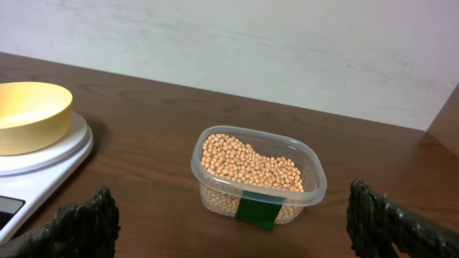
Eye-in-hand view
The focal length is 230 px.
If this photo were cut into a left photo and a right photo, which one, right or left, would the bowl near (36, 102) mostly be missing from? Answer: Right.
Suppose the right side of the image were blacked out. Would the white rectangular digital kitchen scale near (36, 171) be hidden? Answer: No.
